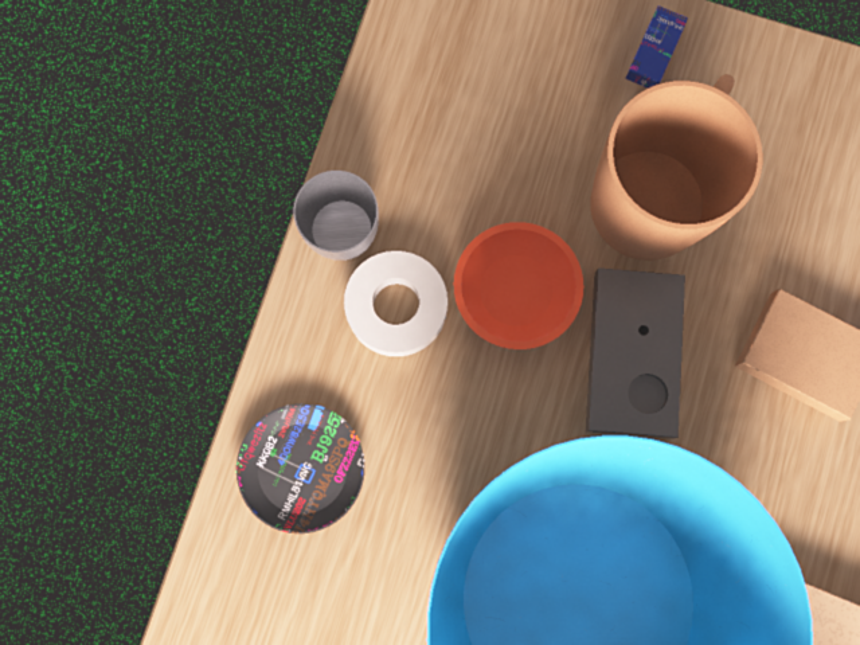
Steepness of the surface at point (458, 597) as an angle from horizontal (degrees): 71
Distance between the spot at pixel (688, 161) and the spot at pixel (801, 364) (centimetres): 16
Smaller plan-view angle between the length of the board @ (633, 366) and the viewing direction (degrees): 4
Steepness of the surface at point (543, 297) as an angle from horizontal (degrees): 1
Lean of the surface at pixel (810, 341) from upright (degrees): 90
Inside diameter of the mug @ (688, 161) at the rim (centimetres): 9
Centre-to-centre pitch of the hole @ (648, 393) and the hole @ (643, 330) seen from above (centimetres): 4
